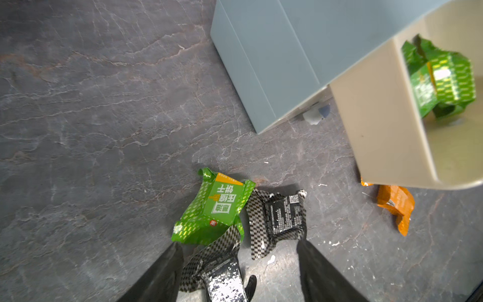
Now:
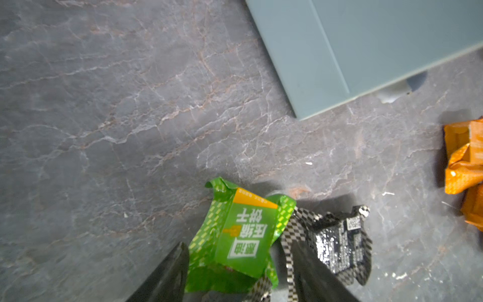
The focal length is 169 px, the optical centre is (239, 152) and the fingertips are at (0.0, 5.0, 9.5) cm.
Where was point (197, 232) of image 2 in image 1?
[192, 202]
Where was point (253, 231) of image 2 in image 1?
[227, 198]
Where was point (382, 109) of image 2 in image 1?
[315, 129]
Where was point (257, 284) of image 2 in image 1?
[229, 229]
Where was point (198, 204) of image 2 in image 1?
[192, 186]
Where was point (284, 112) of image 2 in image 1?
[249, 129]
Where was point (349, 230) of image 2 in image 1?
[291, 203]
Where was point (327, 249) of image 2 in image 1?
[277, 214]
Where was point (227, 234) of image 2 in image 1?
[211, 199]
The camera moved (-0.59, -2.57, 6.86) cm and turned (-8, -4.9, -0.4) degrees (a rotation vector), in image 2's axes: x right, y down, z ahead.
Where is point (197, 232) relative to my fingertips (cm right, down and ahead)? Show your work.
In image 1: (192, 202)
Lens distortion: small
Corrected for the turn = (192, 202) rotated by (8, 4.9, 0.4) degrees = (208, 176)
Disparity in y = 176 − 232 = -56 px
Pixels from centre = 176 − 152 = 24 px
Depth = (focal length × move down − pixels from centre × move ahead) ÷ disparity = (169 × (-2.57) − 24 × 6.86) ÷ (-56) = (-434.33 − 164.64) ÷ (-56) = -598.97 ÷ (-56) = 10.7 cm
Right of the camera ≈ -2.7 cm
Down from the camera ≈ 4.8 cm
From the fingertips = (right, down, depth) − fingertips = (-2.7, 4.8, 10.7) − (0.0, 5.0, 9.5) = (-2.7, -0.2, 1.2) cm
Between the fingers? maybe
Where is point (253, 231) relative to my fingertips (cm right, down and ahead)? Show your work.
In image 1: (227, 198)
Lens distortion: small
Corrected for the turn = (227, 198) rotated by (8, 4.9, 0.4) degrees = (241, 173)
Disparity in y = 173 − 231 = -58 px
Pixels from centre = 173 − 152 = 21 px
Depth = (focal length × move down − pixels from centre × move ahead) ÷ disparity = (169 × (-2.57) − 21 × 6.86) ÷ (-58) = (-434.33 − 144.06) ÷ (-58) = -578.39 ÷ (-58) = 10.0 cm
Right of the camera ≈ 0.8 cm
Down from the camera ≈ 4.4 cm
From the fingertips = (right, down, depth) − fingertips = (0.8, 4.4, 10.0) − (0.0, 5.0, 9.5) = (0.8, -0.6, 0.5) cm
Between the fingers? maybe
